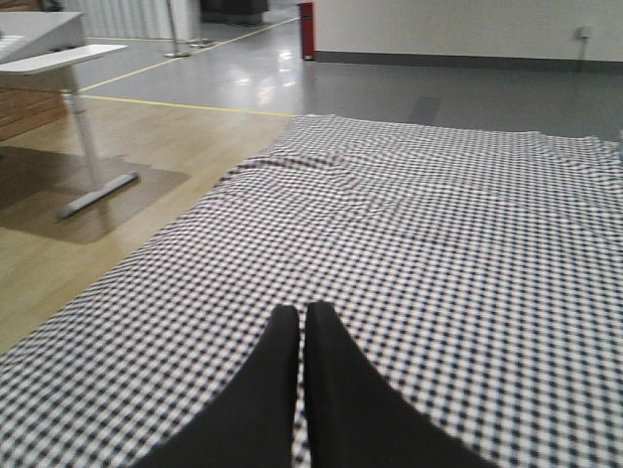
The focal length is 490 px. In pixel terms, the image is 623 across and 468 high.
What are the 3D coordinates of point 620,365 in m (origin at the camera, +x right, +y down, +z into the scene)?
(0.433, 0.183, 0.709)

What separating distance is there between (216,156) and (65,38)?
0.957 metres

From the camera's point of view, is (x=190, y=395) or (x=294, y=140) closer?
(x=190, y=395)

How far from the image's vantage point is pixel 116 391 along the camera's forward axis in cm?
69.0

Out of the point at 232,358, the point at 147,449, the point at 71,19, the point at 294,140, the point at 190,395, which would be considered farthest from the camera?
the point at 71,19

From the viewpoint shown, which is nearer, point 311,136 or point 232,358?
point 232,358

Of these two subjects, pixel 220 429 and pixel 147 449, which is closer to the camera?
pixel 220 429

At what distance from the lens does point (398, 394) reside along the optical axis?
7.8cm

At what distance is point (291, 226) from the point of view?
1071 millimetres

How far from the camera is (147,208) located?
7.467ft

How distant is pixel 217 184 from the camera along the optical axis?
130.9 cm

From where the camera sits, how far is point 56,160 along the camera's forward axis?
281.7 centimetres

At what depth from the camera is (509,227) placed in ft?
3.416

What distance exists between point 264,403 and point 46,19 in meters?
2.595

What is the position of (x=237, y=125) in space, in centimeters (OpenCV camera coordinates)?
(-50.2, -73.5, 329.6)

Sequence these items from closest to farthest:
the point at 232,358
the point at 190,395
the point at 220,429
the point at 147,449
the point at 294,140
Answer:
1. the point at 220,429
2. the point at 147,449
3. the point at 190,395
4. the point at 232,358
5. the point at 294,140

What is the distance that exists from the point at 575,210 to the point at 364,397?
46.26 inches

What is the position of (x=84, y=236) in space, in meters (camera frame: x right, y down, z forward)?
(-0.950, 0.012, 2.052)

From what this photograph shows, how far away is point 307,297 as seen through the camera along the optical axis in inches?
33.67

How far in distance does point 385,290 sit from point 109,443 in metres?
0.480

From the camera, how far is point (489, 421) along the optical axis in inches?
25.19

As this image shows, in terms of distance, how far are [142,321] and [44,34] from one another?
1.841m
